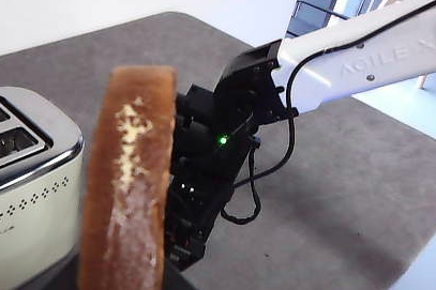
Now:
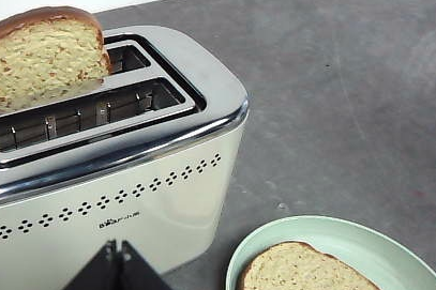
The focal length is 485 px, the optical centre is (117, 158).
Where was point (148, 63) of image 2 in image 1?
[8, 116]
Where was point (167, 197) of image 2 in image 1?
[33, 213]
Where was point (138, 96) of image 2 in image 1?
[3, 142]
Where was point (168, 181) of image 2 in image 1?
[32, 201]
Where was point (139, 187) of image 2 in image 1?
[11, 208]
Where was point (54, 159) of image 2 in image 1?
out of view
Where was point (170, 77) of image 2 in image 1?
[26, 126]
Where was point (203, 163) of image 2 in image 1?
[56, 184]
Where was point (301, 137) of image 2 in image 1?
hidden
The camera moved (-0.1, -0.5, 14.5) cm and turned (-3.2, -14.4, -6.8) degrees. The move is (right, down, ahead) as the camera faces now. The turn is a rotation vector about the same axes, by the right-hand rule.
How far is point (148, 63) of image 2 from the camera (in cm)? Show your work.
Match in image 1: (8, 116)
Lens distortion: small
Corrected for the turn = (8, 116) rotated by (3.2, 14.4, 6.8) degrees = (138, 84)
Shift in y = 84 - 63 = 21 px
Pixels from centre = 84 - 158 = -74 px
Depth = (focal length * move down - pixels from centre * move ahead) / shift = (485 * (-0.5) - (-74) * 14.5) / 21 = (-242.5 - (-1073)) / 21 = 830.5 / 21 = 39.5 cm
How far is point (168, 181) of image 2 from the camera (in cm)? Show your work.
Match in image 1: (32, 201)
Lens distortion: small
Corrected for the turn = (32, 201) rotated by (3.2, 14.4, 6.8) degrees = (152, 170)
Shift in x = 152 - 168 = -16 px
Pixels from centre = 152 - 117 = 35 px
Depth = (focal length * move right - pixels from centre * move ahead) / shift = (485 * (-0.1) - 35 * 14.5) / (-16) = (-48.5 - 507.5) / (-16) = -556 / (-16) = 34.8 cm
